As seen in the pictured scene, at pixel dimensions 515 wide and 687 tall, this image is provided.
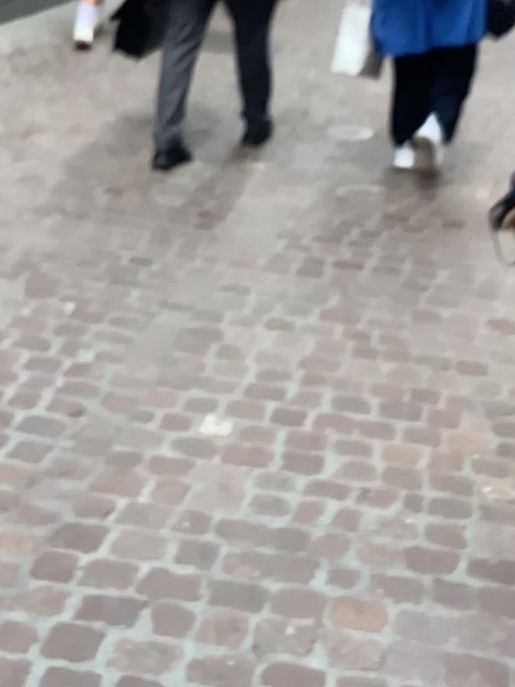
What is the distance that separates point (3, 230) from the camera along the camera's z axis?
4256 millimetres

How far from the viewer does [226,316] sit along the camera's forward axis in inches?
149

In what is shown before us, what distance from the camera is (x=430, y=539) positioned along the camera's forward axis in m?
2.73

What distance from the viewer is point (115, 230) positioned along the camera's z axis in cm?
440

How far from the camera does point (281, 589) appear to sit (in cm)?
253

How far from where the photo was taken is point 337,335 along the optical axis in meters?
3.69

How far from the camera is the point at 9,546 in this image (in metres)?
2.60

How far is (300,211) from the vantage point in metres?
4.75

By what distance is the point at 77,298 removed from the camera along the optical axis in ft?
12.5
